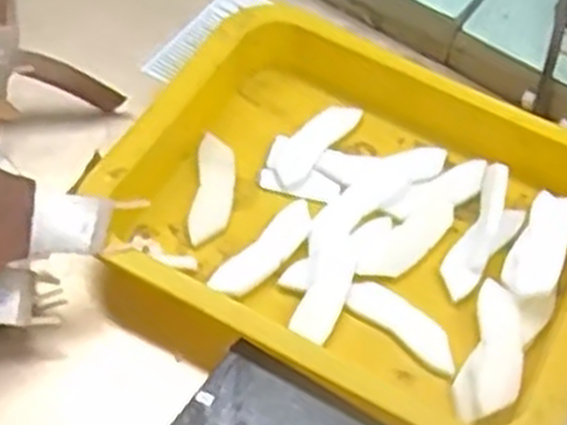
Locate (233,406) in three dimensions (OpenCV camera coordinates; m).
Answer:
(-0.023, 0.089, 0.423)

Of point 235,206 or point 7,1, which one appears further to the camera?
point 7,1

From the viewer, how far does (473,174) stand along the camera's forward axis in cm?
52.1

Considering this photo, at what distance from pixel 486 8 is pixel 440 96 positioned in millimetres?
76

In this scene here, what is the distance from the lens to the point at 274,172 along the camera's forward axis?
51.8cm

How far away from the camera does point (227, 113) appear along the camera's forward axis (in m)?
0.540

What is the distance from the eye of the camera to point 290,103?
1.832 feet

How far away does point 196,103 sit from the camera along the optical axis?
51.1 centimetres

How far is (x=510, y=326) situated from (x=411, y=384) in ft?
0.188

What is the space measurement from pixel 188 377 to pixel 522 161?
223 millimetres

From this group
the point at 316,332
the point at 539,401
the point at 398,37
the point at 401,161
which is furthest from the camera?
the point at 398,37

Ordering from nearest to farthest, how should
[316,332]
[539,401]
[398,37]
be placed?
[539,401]
[316,332]
[398,37]

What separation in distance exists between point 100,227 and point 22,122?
12.3 cm

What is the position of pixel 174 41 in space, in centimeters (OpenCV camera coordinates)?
(-6.8, -10.7, 58.0)

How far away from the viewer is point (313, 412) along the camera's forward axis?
42.4cm

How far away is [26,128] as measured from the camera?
0.532 metres

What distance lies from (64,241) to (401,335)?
17.2 centimetres

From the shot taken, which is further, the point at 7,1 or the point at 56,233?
the point at 7,1

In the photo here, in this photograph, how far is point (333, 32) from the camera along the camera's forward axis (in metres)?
0.544

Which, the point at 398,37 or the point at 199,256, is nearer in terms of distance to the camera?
the point at 199,256

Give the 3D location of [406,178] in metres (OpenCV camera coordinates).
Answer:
(0.069, -0.019, 0.519)

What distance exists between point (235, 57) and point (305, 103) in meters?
0.056

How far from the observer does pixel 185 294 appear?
46.0cm
